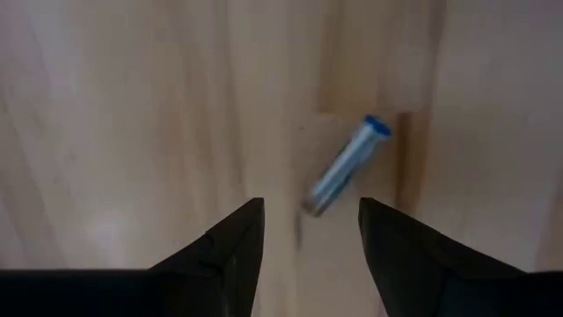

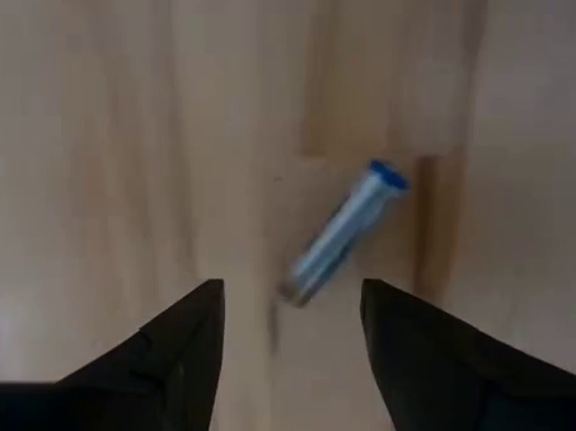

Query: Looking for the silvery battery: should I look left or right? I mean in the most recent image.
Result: right
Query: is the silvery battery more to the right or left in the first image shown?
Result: right
